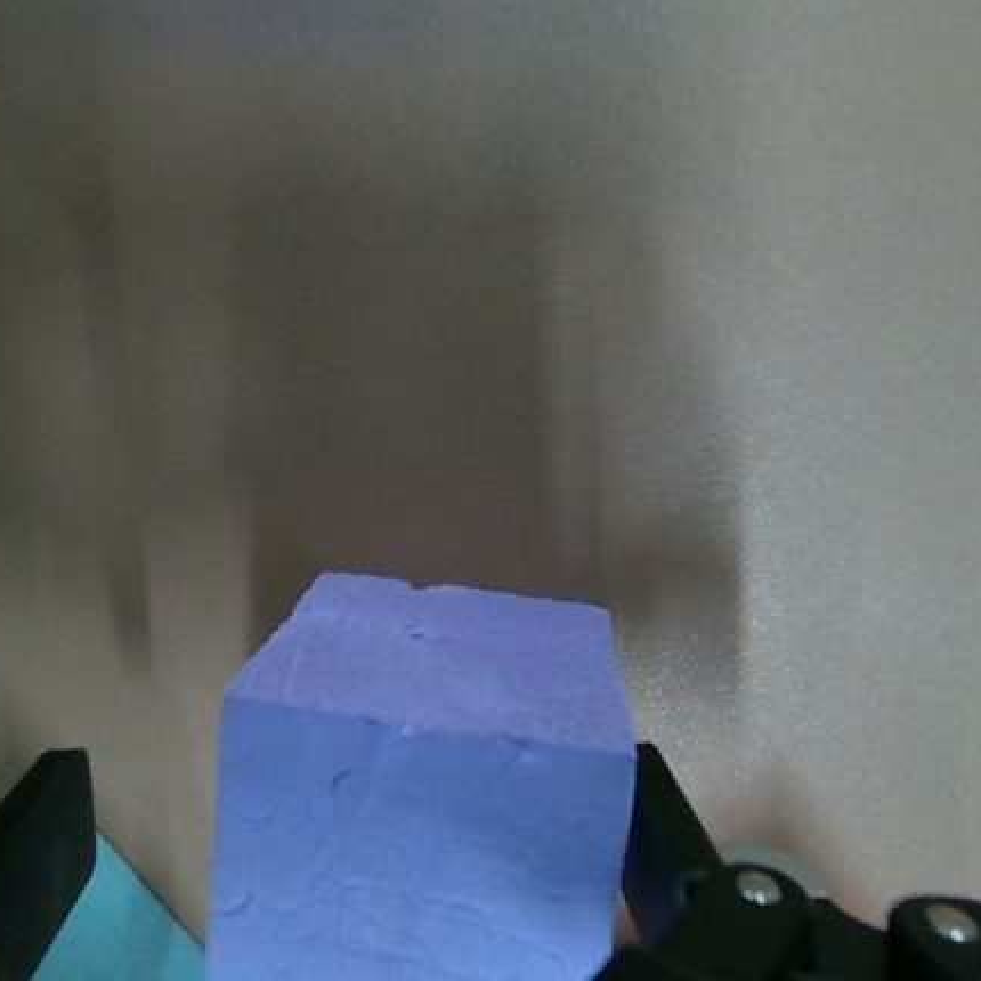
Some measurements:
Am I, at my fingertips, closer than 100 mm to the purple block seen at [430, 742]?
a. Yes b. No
a. Yes

